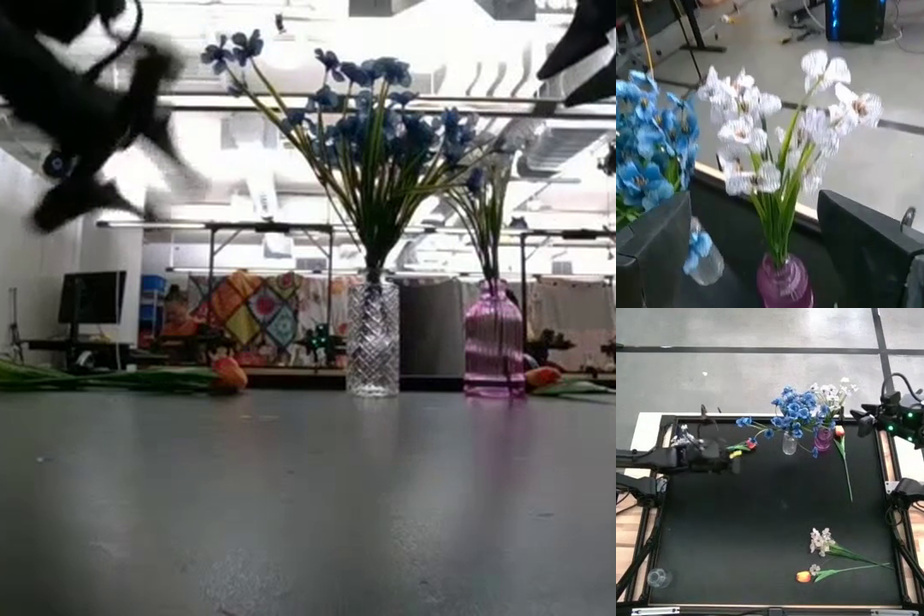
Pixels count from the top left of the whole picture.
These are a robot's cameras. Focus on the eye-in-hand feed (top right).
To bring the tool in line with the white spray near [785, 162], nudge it right.
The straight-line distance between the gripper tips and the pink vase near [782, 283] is 24 cm.
